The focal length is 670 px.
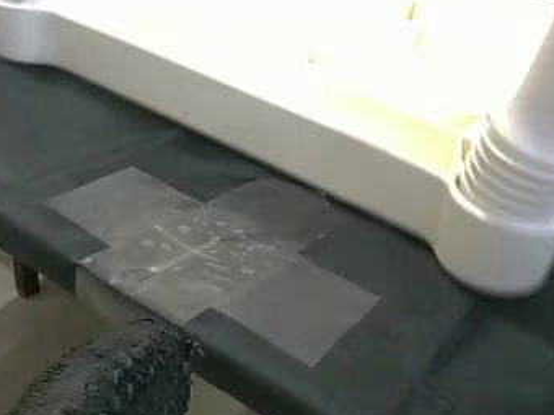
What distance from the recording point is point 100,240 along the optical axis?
0.277 meters

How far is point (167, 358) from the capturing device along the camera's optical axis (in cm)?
9.2

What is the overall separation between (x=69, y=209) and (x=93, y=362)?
0.741 feet

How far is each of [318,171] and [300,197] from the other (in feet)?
0.064

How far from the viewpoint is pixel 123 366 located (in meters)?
0.080

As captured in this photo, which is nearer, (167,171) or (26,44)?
(167,171)

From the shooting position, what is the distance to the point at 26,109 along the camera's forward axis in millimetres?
378

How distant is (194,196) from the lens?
0.312 metres

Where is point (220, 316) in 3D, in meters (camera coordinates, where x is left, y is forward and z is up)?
(0.020, 0.239, -0.039)

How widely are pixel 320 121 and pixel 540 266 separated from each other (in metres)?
0.125

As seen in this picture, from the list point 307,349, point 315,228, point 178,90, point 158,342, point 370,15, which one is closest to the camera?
point 158,342

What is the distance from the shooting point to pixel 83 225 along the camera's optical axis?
0.285 meters

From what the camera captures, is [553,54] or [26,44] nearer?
[553,54]

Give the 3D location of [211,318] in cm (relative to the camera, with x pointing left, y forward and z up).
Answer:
(2.3, 23.8, -4.0)

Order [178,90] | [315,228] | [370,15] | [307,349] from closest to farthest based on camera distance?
[307,349] < [315,228] < [178,90] < [370,15]

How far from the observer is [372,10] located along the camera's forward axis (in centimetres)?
63.7

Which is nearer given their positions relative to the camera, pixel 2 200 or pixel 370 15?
pixel 2 200

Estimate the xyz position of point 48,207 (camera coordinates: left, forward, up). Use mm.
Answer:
(97, 297, -1)

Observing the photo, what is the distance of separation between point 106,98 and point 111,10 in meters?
0.072

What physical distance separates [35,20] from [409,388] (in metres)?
0.328

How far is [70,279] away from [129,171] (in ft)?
0.247

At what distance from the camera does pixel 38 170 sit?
32.3 cm

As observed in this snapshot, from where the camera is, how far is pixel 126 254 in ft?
0.882
